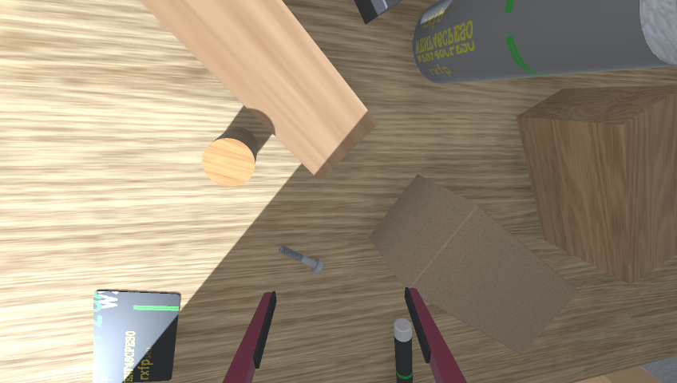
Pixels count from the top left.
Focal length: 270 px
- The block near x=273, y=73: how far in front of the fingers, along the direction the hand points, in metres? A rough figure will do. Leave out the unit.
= 0.04
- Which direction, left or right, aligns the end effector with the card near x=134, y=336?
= left
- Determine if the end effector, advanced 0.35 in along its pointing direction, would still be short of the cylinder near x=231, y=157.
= yes
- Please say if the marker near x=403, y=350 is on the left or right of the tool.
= right
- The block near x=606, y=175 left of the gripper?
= no
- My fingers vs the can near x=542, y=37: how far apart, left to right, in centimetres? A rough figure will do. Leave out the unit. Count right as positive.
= 8
